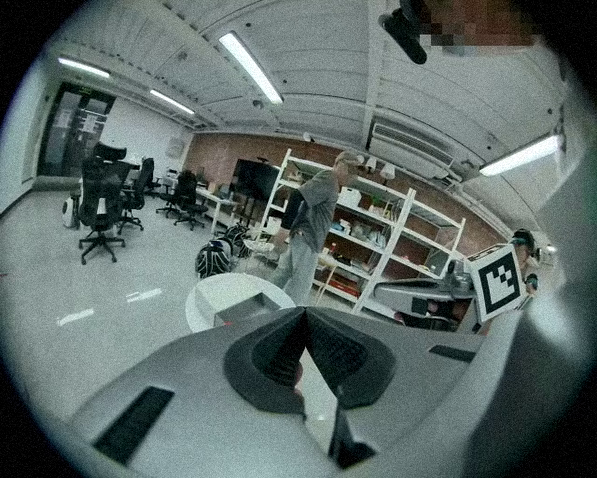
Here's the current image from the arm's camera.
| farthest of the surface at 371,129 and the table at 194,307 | the surface at 371,129 |
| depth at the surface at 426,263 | 2.01 m |
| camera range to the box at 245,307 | 0.49 m |
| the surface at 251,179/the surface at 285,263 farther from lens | the surface at 251,179 |
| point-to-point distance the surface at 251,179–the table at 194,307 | 2.53 m |
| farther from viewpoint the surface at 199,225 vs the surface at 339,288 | the surface at 199,225 |
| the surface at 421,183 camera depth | 1.95 m |
